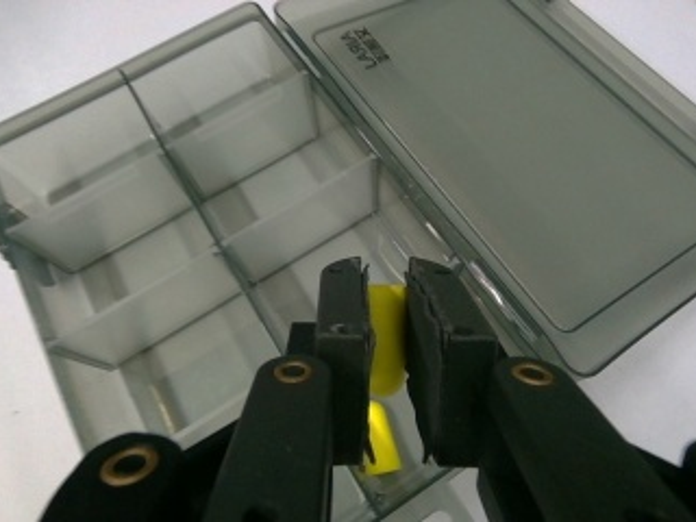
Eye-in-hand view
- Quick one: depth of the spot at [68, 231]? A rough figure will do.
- ~0.18 metres
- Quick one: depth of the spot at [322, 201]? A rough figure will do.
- ~0.17 metres
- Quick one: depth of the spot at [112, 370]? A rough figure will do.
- ~0.18 metres
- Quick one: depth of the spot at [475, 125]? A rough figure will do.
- ~0.22 metres
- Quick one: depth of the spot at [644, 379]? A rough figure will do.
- ~0.18 metres
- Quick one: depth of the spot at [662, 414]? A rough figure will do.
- ~0.17 metres
